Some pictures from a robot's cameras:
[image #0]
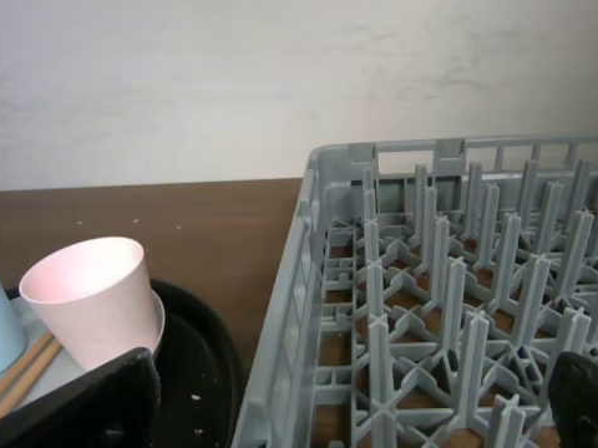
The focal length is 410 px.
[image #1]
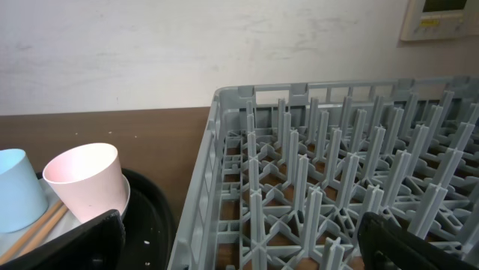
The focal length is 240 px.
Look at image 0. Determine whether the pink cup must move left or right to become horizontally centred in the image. right
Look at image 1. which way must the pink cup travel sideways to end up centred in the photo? right
